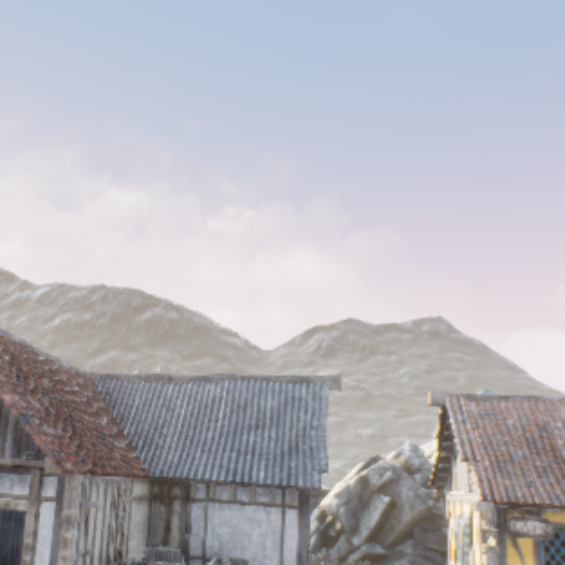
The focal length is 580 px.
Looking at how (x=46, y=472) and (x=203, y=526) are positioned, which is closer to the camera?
(x=46, y=472)

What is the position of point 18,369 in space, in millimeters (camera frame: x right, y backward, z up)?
(-5554, -11220, -1837)

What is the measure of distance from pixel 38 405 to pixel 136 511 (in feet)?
14.5

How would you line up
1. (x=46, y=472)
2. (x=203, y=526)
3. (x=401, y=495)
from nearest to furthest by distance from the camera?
(x=46, y=472) < (x=203, y=526) < (x=401, y=495)

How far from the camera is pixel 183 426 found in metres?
15.4

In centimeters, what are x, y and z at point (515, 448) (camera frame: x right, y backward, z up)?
(580, -1579, -443)

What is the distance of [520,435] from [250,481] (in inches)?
288

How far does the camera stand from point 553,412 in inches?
665

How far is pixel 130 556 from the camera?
496 inches

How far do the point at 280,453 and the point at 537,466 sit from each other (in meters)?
6.31

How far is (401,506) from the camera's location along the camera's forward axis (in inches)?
899

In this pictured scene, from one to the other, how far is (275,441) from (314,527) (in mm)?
11621

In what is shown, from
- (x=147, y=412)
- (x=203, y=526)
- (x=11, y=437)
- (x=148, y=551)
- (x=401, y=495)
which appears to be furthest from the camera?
(x=401, y=495)

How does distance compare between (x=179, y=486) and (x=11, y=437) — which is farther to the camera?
(x=179, y=486)

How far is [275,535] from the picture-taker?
46.3 feet

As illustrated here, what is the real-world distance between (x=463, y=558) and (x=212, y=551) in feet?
22.8

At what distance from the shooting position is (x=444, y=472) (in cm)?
1846

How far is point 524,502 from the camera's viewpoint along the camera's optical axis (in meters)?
14.1

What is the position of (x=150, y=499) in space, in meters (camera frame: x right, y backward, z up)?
(-3.51, -14.35, -5.82)

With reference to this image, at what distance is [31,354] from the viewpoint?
1307 cm

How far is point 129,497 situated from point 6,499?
11.4ft

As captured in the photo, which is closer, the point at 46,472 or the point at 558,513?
the point at 46,472

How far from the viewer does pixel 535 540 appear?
46.6 feet
